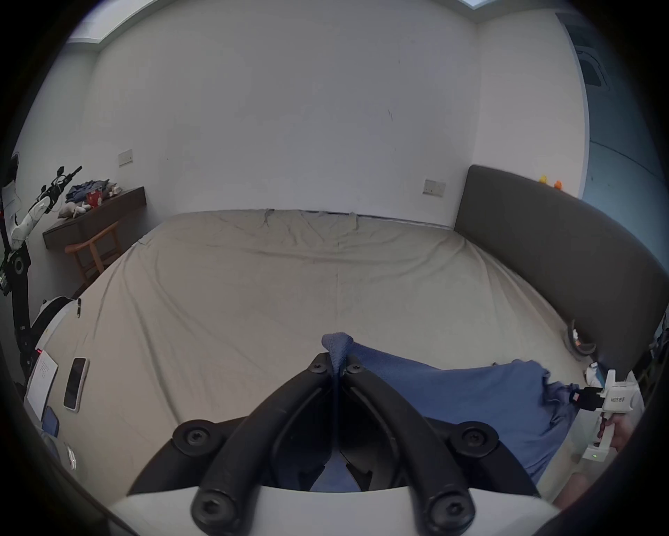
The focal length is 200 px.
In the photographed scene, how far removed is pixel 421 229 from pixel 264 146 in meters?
1.034

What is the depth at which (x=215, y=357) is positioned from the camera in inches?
12.61

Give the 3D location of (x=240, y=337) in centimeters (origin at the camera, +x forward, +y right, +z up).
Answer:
(37.3, -19.9, -14.5)

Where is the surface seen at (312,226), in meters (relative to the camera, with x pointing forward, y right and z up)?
(0.945, -0.110, 0.206)

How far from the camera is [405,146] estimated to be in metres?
1.004

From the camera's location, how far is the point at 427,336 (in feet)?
1.404

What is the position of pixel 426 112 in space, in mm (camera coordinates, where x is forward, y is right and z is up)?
(884, 564, 959)

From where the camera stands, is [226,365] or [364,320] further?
[364,320]

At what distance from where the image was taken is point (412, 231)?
105.3 cm

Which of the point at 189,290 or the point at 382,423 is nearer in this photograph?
the point at 382,423

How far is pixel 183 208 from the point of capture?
1015mm

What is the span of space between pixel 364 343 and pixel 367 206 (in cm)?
97.3

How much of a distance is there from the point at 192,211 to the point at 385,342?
1327 millimetres

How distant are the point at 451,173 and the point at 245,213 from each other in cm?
135.6

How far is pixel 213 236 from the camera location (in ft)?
2.486

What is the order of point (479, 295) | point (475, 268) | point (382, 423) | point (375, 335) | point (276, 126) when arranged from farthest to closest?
point (276, 126)
point (475, 268)
point (479, 295)
point (375, 335)
point (382, 423)

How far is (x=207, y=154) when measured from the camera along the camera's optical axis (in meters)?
0.879

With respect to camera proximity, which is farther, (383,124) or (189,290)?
(383,124)

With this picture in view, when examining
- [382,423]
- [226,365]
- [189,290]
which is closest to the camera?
[382,423]

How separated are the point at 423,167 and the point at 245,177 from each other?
1.091 meters

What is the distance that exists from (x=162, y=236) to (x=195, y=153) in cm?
54.0

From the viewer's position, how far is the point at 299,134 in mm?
916

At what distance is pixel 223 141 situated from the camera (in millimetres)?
860
